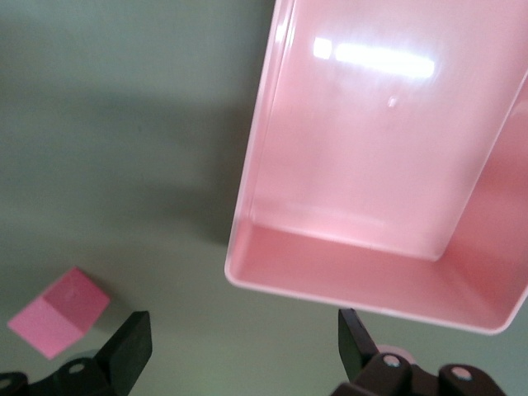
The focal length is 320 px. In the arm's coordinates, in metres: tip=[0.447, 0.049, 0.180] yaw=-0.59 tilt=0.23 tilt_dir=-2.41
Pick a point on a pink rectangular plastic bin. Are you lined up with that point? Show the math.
Pink rectangular plastic bin: at (382, 204)
Where the gripper would land: (263, 199)
Offset right in the picture: about 0.124 m
Offset up in the picture: about -0.005 m
Picture right, in the arm's axes = (cos(yaw), sin(yaw)) = (cos(-0.59), sin(-0.59)) = (0.831, -0.556)
Picture up, in the arm's axes = (-sin(yaw), cos(yaw)) = (0.556, 0.831)
Move = offset right * picture right + offset up * picture up = 0.124 * (0.831, -0.556) + (-0.005) * (0.556, 0.831) = (0.100, -0.073) m
New position = tip + move = (0.447, 0.049) + (0.100, -0.073) = (0.547, -0.024) m
Length of the move = sqrt(0.100^2 + (-0.073)^2) = 0.124 m
Lined up (within 0.02 m)? 0.124 >= 0.02, so no
